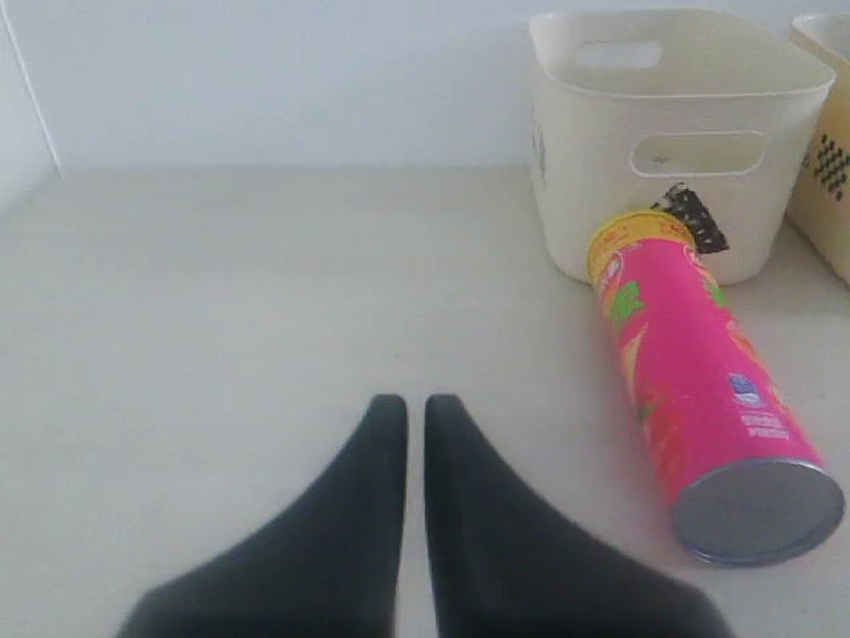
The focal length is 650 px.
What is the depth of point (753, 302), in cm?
45.5
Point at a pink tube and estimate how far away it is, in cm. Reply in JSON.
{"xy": [691, 386], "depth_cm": 30.0}
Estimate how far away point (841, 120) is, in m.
0.438
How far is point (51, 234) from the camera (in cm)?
58.7
